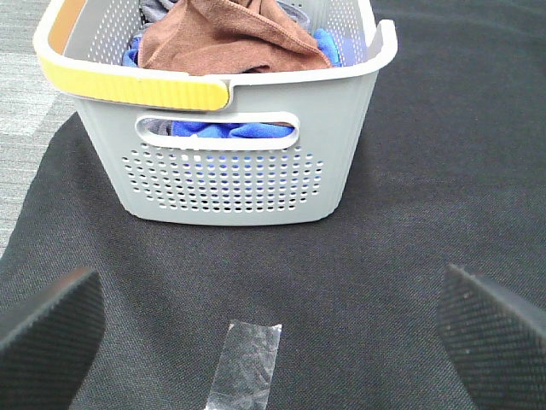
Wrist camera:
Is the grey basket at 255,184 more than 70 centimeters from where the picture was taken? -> no
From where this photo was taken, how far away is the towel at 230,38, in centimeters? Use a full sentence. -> Looking through the camera, the towel at 230,38 is about 46.5 centimeters away.
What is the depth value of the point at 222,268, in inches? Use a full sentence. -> The camera sees the point at 222,268 at a depth of 15.7 inches.
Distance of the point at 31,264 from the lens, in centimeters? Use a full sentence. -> The point at 31,264 is at a depth of 39.4 centimeters.
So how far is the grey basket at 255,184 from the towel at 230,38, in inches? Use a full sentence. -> The Euclidean distance from the grey basket at 255,184 to the towel at 230,38 measures 7.5 inches.
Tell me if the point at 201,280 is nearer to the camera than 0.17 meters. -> no
